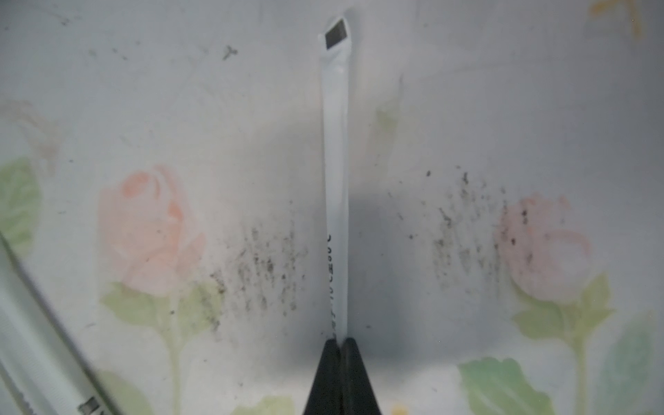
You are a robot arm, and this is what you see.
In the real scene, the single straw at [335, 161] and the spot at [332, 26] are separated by 4.7 cm, point to point.
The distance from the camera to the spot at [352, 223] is 9.4 cm.
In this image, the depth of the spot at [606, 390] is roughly 9.6 cm.
